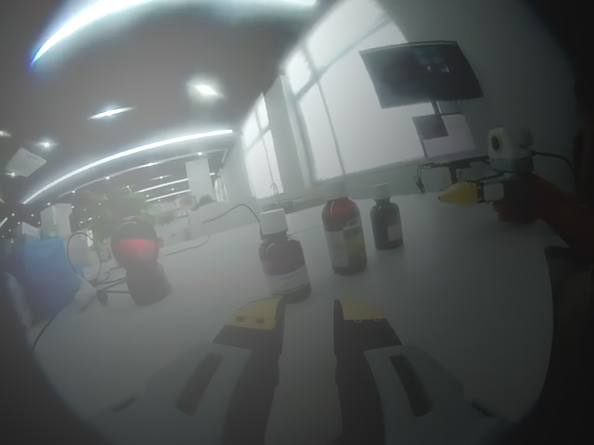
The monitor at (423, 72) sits 678 mm from the camera.
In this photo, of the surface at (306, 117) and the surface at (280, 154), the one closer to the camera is the surface at (306, 117).
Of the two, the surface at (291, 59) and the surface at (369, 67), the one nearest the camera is the surface at (369, 67).
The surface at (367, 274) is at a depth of 236 mm.
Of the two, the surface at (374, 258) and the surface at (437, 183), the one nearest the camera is the surface at (374, 258).
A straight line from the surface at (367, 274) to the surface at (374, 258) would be 45 mm long.
